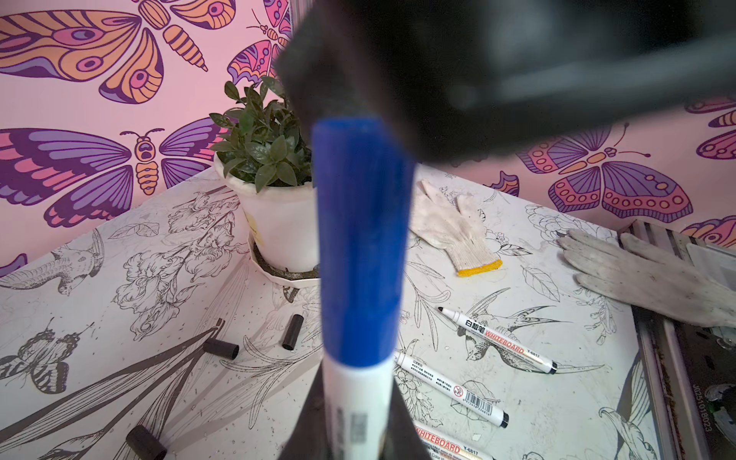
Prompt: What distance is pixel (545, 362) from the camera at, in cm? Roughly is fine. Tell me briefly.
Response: It's roughly 27 cm from the lens.

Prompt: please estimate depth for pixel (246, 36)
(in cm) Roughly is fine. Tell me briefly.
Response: I'd say 51 cm.

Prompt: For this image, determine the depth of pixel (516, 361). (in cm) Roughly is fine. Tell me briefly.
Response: It's roughly 28 cm from the lens.

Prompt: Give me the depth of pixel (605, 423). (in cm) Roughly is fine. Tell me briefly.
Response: Estimated at 25 cm.

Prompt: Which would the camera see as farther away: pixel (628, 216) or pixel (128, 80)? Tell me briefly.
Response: Pixel (628, 216) is the farther one.

